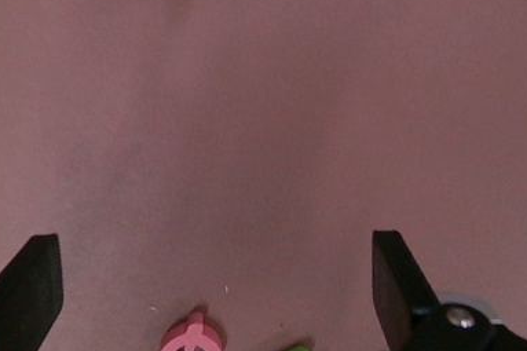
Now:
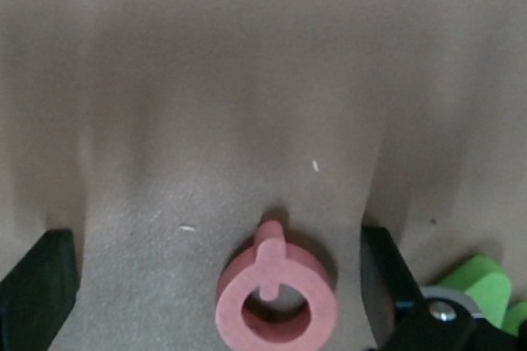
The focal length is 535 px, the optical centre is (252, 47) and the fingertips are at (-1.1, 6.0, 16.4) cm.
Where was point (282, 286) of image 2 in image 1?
[197, 347]
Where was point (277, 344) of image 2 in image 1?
out of view
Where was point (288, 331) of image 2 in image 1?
out of view
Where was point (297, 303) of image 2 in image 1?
out of view
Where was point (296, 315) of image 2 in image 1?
out of view
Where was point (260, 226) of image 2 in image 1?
[191, 314]
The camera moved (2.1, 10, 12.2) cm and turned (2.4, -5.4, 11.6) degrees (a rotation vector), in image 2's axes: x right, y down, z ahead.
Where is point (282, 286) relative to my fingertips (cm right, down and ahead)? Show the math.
In image 1: (197, 347)
Lens distortion: small
With the camera's turn undone = (197, 347) rotated by (-2.4, 5.4, -11.6) degrees = (312, 377)
Parallax in y = 377 - 286 = 91 px
Pixels from centre = 377 - 47 = 330 px
Depth = (focal length * move down - pixels from centre * move ahead) / parallax = (535 * 10 - 330 * 12.2) / 91 = (5350 - 4026) / 91 = 1324 / 91 = 14.5 cm
Right of the camera = (x - centre x) * depth / focal length = (282 - 252) * 14.5 / 535 = 0.8 cm
Down from the camera = (y - centre y) * depth / focal length = (286 - 47) * 14.5 / 535 = 6.5 cm
Offset = (right, down, depth) - fingertips = (0.8, 6.5, 14.5) - (-1.1, 6.0, 16.4) = (1.9, 0.5, -1.9) cm
Between the fingers? yes
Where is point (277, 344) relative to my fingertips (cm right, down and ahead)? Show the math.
In image 1: out of view, so can't triangulate
Depth ≈ 14.6 cm
Right of the camera = (x - centre x) * depth / focal length = (277 - 252) * 14.6 / 535 = 0.7 cm
Down from the camera = (y - centre y) * depth / focal length = (344 - 47) * 14.6 / 535 = 8.1 cm
Offset = (right, down, depth) - fingertips = (0.7, 8.1, 14.6) - (-1.1, 6.0, 16.4) = (1.8, 2.1, -1.8) cm
Between the fingers? no
